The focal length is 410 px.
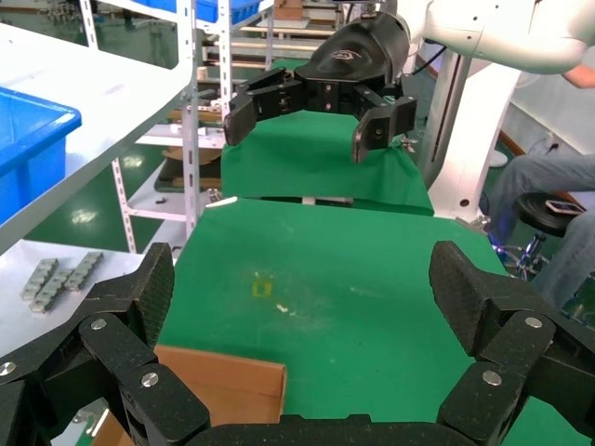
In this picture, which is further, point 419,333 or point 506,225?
point 506,225

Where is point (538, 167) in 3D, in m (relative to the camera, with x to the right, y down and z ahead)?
(1.099, -0.253, 1.909)

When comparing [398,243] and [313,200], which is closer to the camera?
[398,243]

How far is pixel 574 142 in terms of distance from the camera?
2.686 m

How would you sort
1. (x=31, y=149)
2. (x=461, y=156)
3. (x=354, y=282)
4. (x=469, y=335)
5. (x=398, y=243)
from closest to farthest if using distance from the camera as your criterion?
(x=469, y=335) → (x=31, y=149) → (x=354, y=282) → (x=398, y=243) → (x=461, y=156)

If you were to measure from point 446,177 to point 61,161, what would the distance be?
179.4 cm

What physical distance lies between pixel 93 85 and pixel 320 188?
906 mm

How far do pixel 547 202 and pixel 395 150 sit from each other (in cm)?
91.4

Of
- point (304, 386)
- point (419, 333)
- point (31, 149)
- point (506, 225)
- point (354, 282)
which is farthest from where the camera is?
point (506, 225)

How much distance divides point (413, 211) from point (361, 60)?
1.068 meters

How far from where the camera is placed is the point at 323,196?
143.2 cm

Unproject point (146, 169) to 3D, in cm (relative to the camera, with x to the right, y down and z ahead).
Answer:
(-103.5, -36.7, 271.3)

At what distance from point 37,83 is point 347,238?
58.4cm

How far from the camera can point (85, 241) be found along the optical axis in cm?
205.1

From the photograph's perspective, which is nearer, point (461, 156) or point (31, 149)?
point (31, 149)

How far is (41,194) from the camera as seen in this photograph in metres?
0.350

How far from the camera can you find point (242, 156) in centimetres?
136.4

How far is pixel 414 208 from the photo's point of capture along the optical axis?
4.467 feet

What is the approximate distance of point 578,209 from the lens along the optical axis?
179.3cm

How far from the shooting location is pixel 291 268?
71.8 cm

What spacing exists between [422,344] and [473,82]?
4.622 feet

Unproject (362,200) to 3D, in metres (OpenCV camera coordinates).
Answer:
(0.222, -0.079, 1.420)

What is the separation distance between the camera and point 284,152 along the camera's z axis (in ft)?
4.436
